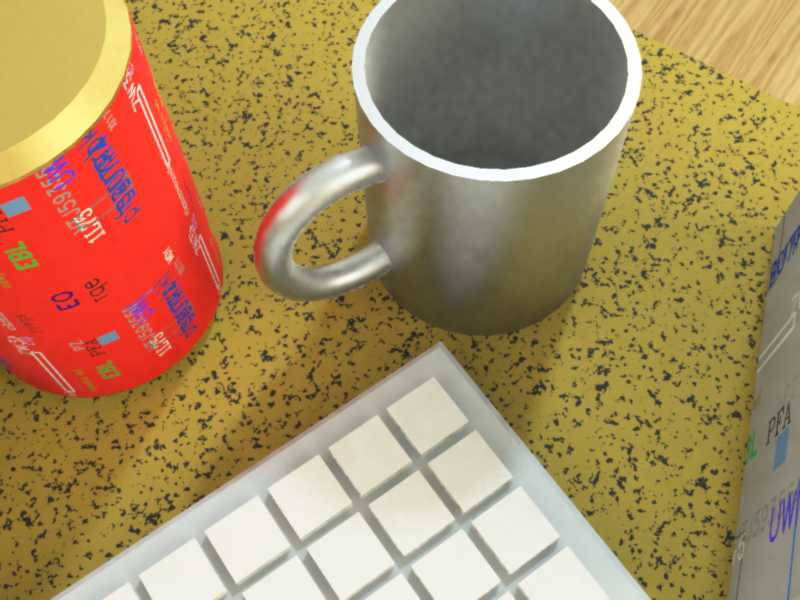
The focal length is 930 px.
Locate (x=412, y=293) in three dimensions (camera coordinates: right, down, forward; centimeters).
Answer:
(0.4, -0.2, 27.1)

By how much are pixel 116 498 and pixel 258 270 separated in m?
0.079

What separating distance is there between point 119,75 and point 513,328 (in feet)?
0.453

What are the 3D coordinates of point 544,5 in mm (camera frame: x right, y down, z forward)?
(38, -78, 246)

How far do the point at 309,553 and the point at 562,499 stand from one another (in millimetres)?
67

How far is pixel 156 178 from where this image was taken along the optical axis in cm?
21.9

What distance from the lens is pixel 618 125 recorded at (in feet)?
0.704

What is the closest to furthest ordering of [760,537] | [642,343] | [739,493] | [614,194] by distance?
[760,537] < [739,493] < [642,343] < [614,194]

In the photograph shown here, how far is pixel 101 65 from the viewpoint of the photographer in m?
0.190

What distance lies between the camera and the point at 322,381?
274 mm

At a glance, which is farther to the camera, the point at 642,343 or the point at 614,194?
the point at 614,194

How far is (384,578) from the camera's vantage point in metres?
0.234

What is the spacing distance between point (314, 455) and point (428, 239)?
2.59 inches

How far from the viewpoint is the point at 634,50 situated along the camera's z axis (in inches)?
8.86

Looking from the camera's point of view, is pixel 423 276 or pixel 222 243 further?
pixel 222 243

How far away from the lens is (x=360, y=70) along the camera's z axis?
0.224 meters

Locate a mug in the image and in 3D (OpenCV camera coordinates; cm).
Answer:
(479, 116), at (2.5, -5.8, 29.3)

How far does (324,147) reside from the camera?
0.314 metres
